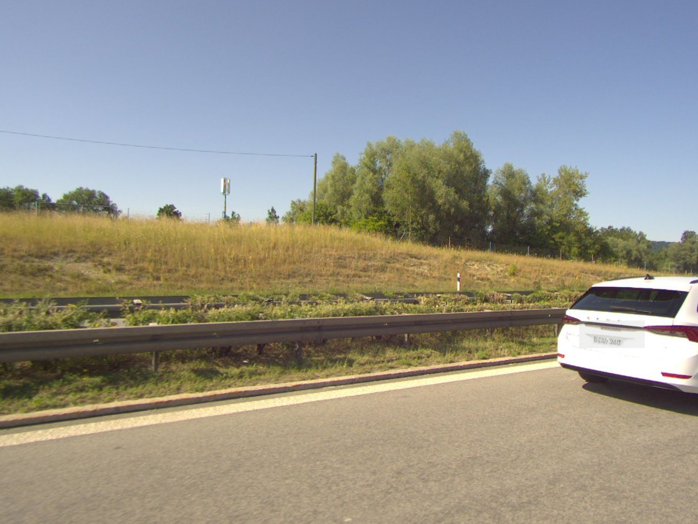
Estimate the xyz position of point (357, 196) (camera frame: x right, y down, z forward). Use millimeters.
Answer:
(897, -6978, 51842)

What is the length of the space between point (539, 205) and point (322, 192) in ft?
102

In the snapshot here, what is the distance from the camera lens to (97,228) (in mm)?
25601

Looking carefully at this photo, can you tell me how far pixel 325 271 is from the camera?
28.6 metres

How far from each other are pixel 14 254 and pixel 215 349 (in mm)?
20300

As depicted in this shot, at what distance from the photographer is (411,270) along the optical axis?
32779 mm

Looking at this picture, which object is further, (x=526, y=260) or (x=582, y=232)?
(x=582, y=232)

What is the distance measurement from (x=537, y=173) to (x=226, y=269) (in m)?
63.0

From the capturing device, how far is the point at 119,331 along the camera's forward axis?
17.2ft

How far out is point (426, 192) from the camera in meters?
52.8

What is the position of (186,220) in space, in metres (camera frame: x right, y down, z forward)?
(-10.81, -2.63, 30.94)

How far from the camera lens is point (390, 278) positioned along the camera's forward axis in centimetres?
3048

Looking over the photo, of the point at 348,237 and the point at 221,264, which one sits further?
the point at 348,237

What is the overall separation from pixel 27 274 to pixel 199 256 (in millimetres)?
7940

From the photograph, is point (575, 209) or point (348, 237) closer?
point (348, 237)

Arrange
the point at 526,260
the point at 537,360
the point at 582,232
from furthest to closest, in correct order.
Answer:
the point at 582,232 → the point at 526,260 → the point at 537,360

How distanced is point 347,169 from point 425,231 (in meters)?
13.2

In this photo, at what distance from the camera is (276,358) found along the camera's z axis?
6736 millimetres

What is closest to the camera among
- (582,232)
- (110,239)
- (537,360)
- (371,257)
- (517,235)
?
(537,360)

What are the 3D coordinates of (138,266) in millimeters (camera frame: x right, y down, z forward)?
(-10652, 225, 23502)

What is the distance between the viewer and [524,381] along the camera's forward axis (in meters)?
3.76

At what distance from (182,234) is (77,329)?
78.3 feet

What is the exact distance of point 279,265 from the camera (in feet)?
89.7
